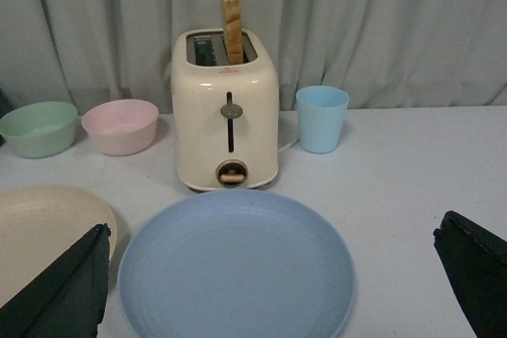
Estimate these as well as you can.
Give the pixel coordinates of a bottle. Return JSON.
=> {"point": null}
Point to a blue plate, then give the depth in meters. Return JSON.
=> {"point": [234, 277], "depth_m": 0.40}
